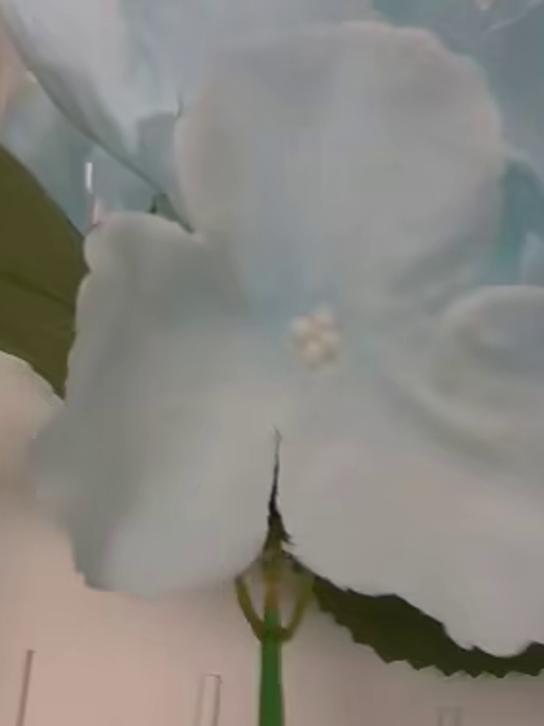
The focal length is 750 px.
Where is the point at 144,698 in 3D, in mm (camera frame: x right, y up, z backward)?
(-33, -87, -186)

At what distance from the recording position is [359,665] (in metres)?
0.184

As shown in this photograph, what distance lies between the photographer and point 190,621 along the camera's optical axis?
19.0 cm

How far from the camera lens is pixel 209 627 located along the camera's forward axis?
0.189m

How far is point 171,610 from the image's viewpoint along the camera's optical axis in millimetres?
192

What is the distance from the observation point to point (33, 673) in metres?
0.189

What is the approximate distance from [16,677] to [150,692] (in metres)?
0.036

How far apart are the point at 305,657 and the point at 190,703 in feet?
0.105

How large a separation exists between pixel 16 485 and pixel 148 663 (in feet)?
0.200

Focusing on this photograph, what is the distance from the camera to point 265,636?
0.613ft

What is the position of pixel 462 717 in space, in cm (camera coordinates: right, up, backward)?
(4.7, -8.8, -17.9)

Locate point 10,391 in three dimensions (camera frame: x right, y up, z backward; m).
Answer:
(-0.074, -0.008, -0.210)

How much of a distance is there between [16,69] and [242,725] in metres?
0.197

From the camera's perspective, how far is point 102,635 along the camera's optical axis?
0.190 m

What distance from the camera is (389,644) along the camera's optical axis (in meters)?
0.183

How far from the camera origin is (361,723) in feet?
0.593
